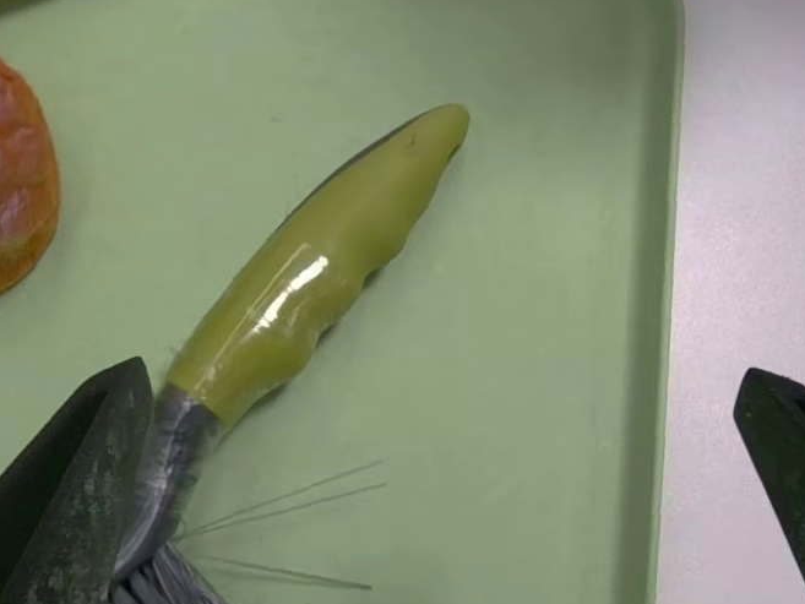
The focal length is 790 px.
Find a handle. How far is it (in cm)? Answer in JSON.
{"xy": [337, 239], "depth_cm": 20.9}
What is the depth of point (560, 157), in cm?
24.8
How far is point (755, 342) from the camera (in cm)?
24.8
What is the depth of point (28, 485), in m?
0.091
